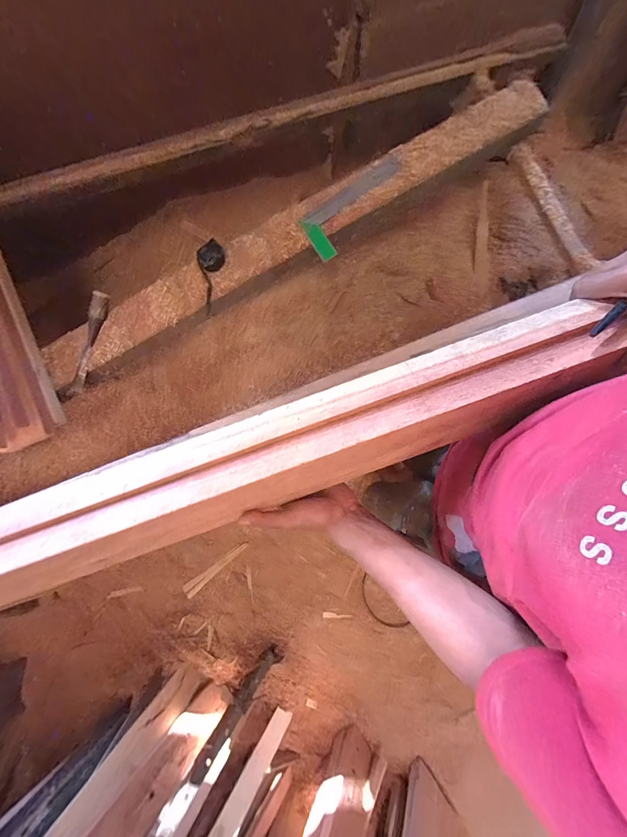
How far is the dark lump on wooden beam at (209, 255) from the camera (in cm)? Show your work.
Opposite edges: (200, 268), (222, 246)
Actual size: about 7.6 cm
Apparent size = sqrt((222 - 200)^2 + (268 - 246)^2) = 31 px
Focal length: about 320 px
Depth = focal length * actual size / apparent size = 320 * 7.6 / 31 = 78.5 cm
